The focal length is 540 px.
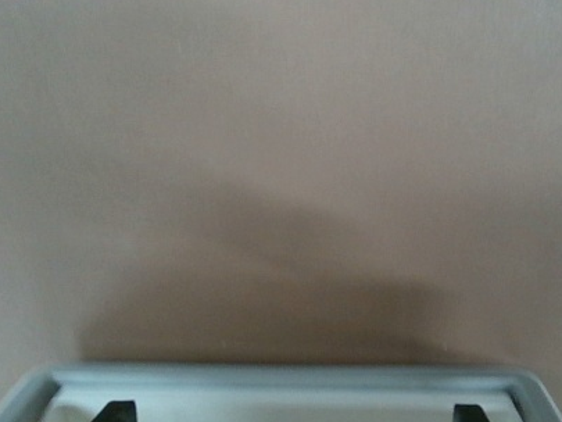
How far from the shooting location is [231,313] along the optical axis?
0.991 feet

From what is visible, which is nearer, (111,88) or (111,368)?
(111,88)

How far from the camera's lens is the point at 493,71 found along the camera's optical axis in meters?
0.240

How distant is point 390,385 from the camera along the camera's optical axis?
0.949 feet

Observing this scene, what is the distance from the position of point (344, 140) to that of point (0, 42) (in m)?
0.168

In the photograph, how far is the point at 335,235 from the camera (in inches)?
10.93

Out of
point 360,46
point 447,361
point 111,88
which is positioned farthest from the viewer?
point 447,361

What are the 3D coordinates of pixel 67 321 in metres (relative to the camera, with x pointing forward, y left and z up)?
(0.317, 0.122, -0.064)

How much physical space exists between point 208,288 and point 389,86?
0.143 metres

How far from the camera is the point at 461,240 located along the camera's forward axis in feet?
0.885

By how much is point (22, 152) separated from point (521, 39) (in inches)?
9.69

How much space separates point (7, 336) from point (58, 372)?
0.043 metres

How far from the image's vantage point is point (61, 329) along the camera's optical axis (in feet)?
1.048

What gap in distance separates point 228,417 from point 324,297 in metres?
0.085

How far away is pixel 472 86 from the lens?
24.3 centimetres

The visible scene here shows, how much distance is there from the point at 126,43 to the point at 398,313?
0.631ft

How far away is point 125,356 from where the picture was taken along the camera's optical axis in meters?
0.321

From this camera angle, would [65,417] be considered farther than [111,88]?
Yes

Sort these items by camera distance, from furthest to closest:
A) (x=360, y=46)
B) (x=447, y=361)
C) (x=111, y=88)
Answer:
(x=447, y=361), (x=111, y=88), (x=360, y=46)

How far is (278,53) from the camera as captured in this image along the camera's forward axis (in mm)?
250

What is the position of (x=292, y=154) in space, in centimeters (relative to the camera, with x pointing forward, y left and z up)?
(26.6, -0.6, 2.7)

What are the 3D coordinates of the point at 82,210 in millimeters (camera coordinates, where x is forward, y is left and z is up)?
(291, 103, 0)

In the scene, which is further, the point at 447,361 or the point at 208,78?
the point at 447,361
